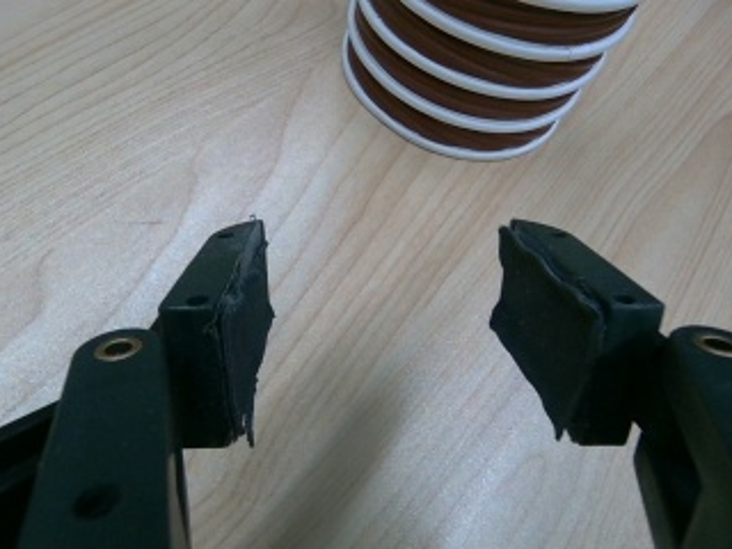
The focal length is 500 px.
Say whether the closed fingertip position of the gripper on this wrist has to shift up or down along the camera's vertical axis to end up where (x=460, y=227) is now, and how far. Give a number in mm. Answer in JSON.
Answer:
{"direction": "up", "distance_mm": 23}

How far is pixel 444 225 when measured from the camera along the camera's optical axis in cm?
16.4

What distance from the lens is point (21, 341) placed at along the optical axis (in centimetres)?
12.1

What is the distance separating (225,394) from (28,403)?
0.230 ft

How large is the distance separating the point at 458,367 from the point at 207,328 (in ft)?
0.285

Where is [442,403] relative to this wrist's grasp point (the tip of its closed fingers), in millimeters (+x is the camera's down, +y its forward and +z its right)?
(28, 22, 14)

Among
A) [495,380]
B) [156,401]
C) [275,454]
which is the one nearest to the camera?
[156,401]

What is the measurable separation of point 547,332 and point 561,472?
6.5 centimetres

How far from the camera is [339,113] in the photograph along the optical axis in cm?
17.8

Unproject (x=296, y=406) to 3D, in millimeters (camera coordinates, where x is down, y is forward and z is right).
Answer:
(34, 128, -18)

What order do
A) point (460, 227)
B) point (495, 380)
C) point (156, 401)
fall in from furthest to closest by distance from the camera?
point (460, 227) → point (495, 380) → point (156, 401)

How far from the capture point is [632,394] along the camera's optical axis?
0.079 metres

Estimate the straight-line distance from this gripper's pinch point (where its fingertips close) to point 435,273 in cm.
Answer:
4.4

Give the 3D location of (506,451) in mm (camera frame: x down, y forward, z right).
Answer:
(47, 133, 38)

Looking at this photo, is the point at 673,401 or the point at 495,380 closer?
the point at 673,401

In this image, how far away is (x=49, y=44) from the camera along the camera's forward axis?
6.49 inches

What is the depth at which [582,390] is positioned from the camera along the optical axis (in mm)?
79

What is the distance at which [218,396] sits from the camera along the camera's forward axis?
3.03 inches

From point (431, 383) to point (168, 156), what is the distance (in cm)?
10.6

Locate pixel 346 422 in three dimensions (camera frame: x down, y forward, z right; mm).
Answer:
(38, 128, -5)

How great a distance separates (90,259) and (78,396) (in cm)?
8.4

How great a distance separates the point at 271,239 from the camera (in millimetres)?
149

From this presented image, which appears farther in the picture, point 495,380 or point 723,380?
point 495,380

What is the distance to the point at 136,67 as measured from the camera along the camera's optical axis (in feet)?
0.552

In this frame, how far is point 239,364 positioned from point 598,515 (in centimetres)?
10.6

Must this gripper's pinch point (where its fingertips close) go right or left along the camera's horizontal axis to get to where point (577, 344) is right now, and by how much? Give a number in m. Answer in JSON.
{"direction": "right", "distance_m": 0.027}

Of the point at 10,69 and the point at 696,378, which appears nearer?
the point at 696,378
